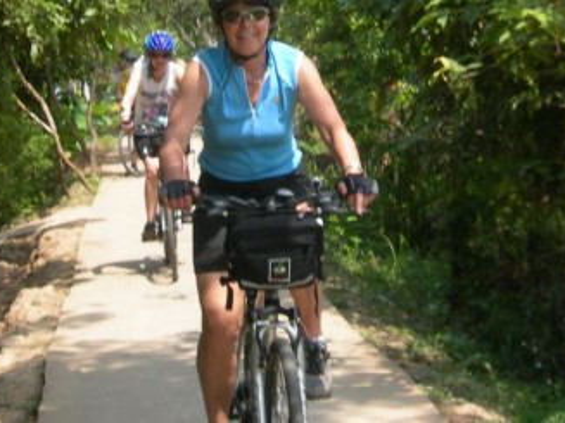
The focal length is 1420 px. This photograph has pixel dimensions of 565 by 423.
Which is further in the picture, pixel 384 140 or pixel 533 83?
pixel 384 140

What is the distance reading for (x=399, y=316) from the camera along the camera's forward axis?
31.4 ft

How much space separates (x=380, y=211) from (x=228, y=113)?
7760 millimetres

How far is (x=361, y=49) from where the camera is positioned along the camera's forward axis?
1233cm

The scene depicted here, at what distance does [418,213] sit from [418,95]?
241 centimetres

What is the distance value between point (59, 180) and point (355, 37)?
19.9 feet

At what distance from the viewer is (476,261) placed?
37.5 ft

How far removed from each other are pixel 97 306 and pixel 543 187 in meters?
3.14

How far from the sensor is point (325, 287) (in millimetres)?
9772

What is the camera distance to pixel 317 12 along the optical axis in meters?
12.1

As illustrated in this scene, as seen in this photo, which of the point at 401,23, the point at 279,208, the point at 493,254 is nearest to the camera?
the point at 279,208

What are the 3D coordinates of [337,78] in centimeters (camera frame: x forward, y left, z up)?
(1461, -57, 137)

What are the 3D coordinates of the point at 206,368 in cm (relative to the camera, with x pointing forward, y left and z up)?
(486, 26, -54)

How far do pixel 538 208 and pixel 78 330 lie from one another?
11.2 feet

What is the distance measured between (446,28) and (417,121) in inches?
55.8

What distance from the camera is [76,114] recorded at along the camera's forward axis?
851 inches

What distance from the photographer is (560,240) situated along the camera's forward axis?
10.9m

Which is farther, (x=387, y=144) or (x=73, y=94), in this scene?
(x=73, y=94)

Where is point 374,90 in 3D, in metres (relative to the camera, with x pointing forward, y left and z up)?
(12.38, -0.80, 1.05)

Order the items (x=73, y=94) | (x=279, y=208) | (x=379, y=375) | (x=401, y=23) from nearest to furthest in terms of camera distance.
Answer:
(x=279, y=208) < (x=379, y=375) < (x=401, y=23) < (x=73, y=94)

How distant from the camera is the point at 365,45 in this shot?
40.1ft

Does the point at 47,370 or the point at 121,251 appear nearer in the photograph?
the point at 47,370

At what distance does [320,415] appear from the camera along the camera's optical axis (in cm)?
637
